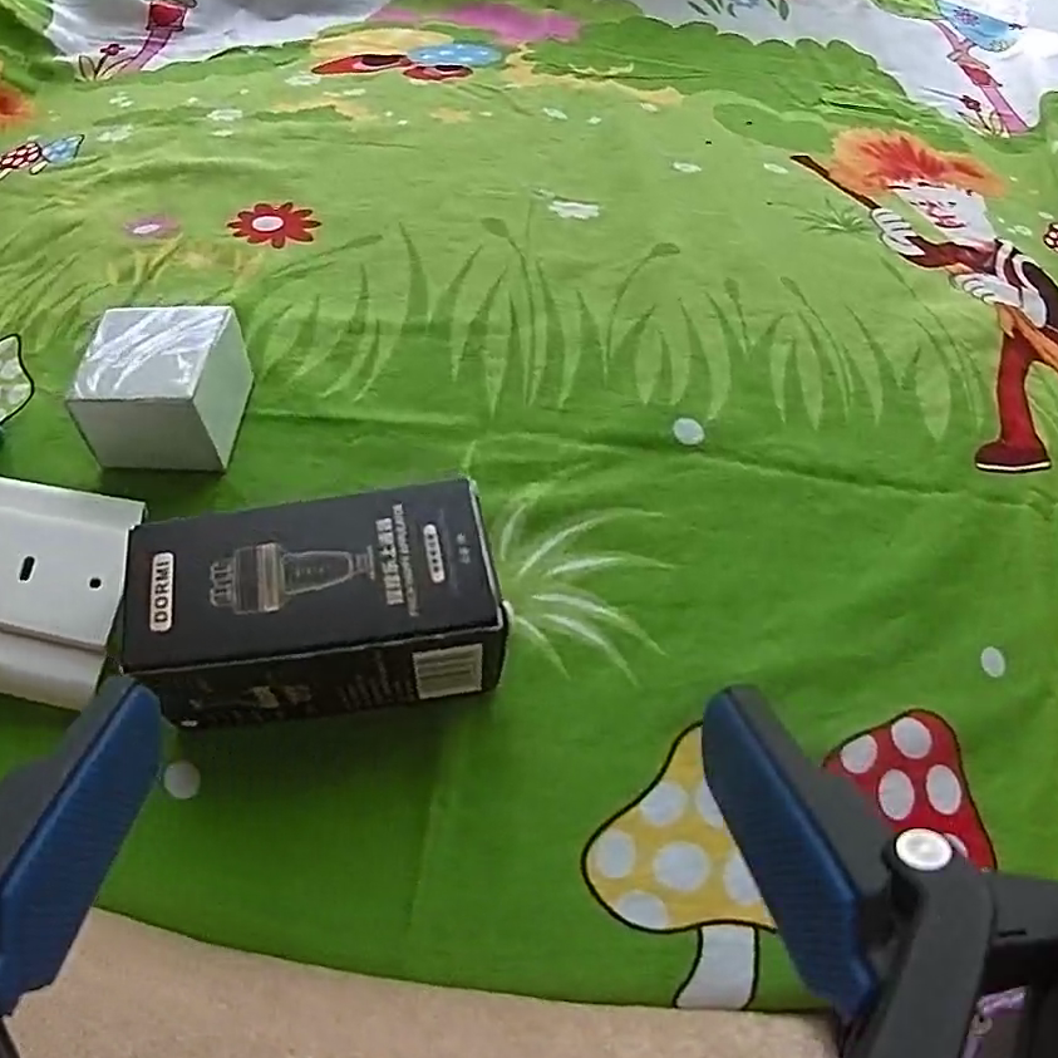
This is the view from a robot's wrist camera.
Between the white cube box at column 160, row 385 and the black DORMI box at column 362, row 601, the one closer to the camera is the black DORMI box.
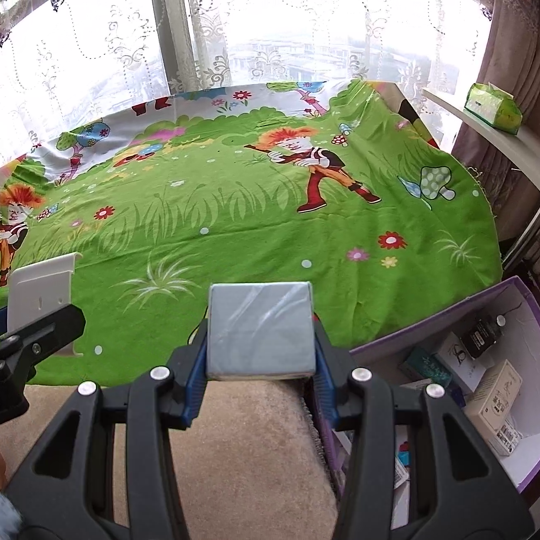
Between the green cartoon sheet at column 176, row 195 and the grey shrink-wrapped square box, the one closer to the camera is the grey shrink-wrapped square box.
